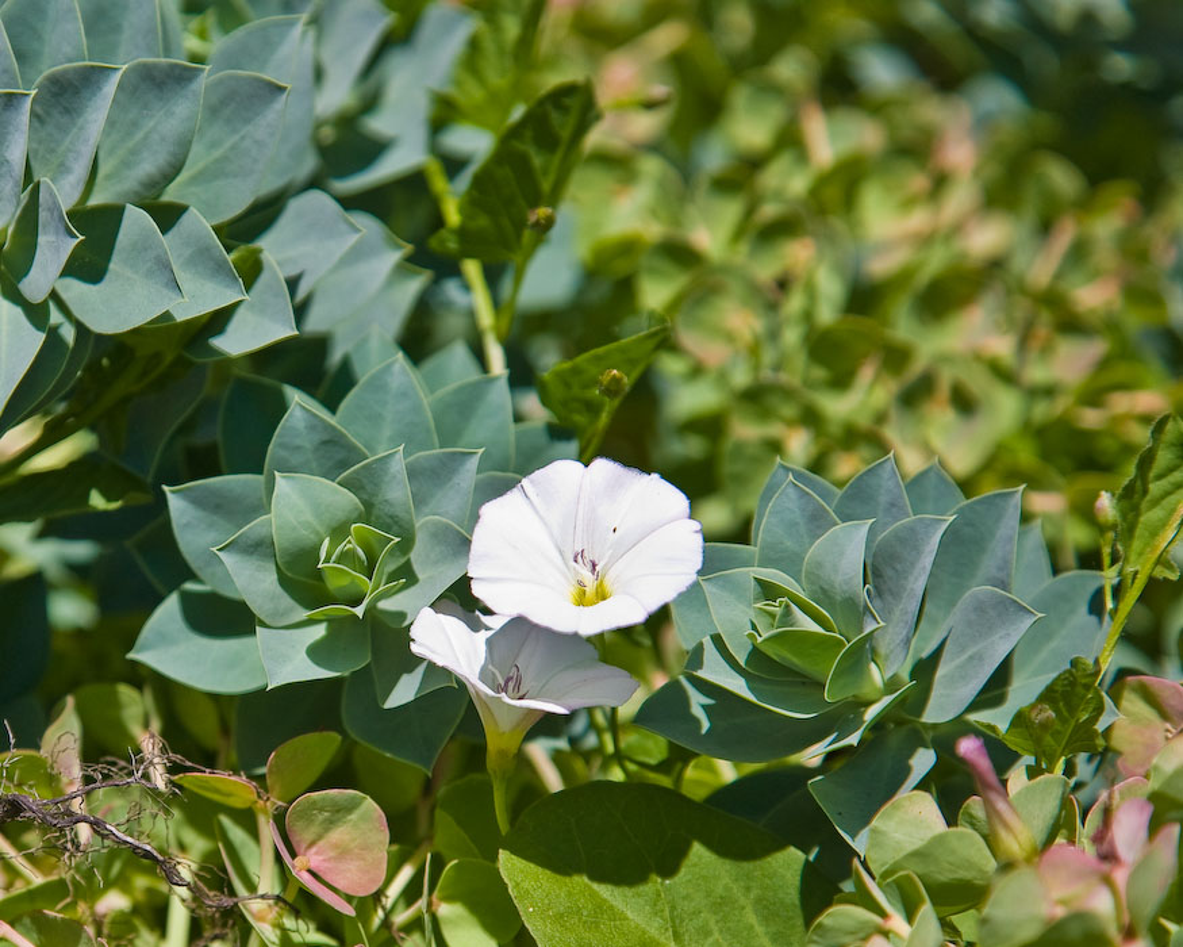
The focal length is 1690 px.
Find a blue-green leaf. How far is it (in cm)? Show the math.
Pixel: (230, 145)
Opposite edges: (202, 215), (257, 75)
Size in the image = sqrt((257 - 202)^2 + (215 - 75)^2) = 150 px
Physical size: about 1.7 cm
Distance = focal length * physical size / size in the image = 1690 * 1.7 / 150 = 19.2 cm
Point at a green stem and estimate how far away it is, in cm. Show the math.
Pixel: (469, 271)
Opposite edges: (431, 157), (502, 371)
Size in the image = sqrt((502 - 431)^2 + (371 - 157)^2) = 225 px
Physical size: about 3.0 cm
Distance = focal length * physical size / size in the image = 1690 * 3.0 / 225 = 22.5 cm
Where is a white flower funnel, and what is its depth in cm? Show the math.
Pixel: (584, 547)
Opposite edges: (468, 560), (701, 533)
Size in the image = sqrt((701 - 468)^2 + (560 - 533)^2) = 235 px
Physical size: about 2.5 cm
Distance = focal length * physical size / size in the image = 1690 * 2.5 / 235 = 18.0 cm
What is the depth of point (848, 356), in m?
0.248
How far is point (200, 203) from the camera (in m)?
0.193
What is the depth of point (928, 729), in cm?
18.6
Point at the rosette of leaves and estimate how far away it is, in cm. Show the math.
Pixel: (872, 632)
Opposite edges: (641, 709), (1099, 575)
Size in the image = sqrt((1099 - 641)^2 + (709 - 575)^2) = 477 px
Physical size: about 5.2 cm
Distance = focal length * physical size / size in the image = 1690 * 5.2 / 477 = 18.4 cm
